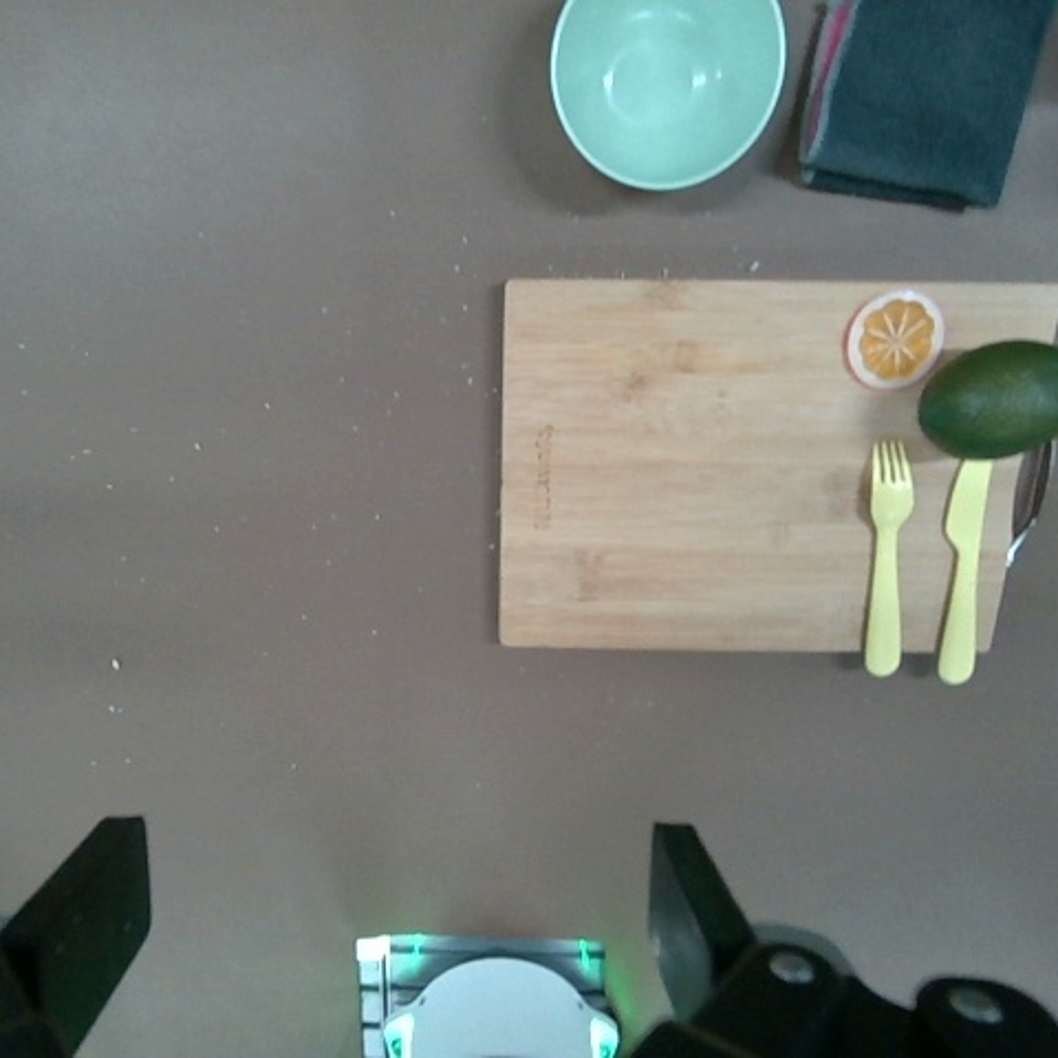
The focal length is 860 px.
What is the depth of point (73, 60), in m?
0.493
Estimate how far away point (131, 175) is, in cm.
51.0
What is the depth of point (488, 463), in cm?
55.3
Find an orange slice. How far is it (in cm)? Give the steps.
Position in the image: (895, 331)
Endpoints: (847, 340), (942, 340)
Apparent size = 942 - 847 = 95 px
Actual size ~ 5.6 cm
Distance = focal length * actual size / apparent size = 860 * 5.6 / 95 = 50.7 cm
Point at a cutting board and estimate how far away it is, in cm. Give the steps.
Position in the image: (691, 428)
Endpoints: (778, 649), (782, 283)
Apparent size = sqrt((782 - 778)**2 + (649 - 283)**2) = 366 px
Actual size ~ 23.5 cm
Distance = focal length * actual size / apparent size = 860 * 23.5 / 366 = 55.2 cm
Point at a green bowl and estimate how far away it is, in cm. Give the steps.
Position in the image: (666, 87)
Endpoints: (554, 94), (779, 94)
Apparent size = 779 - 554 = 225 px
Actual size ~ 11.6 cm
Distance = focal length * actual size / apparent size = 860 * 11.6 / 225 = 44.3 cm
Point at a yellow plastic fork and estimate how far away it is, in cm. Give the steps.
Position in the image: (891, 483)
Endpoints: (885, 675), (894, 442)
Apparent size = sqrt((894 - 885)**2 + (675 - 442)**2) = 233 px
Actual size ~ 15.5 cm
Distance = focal length * actual size / apparent size = 860 * 15.5 / 233 = 57.2 cm
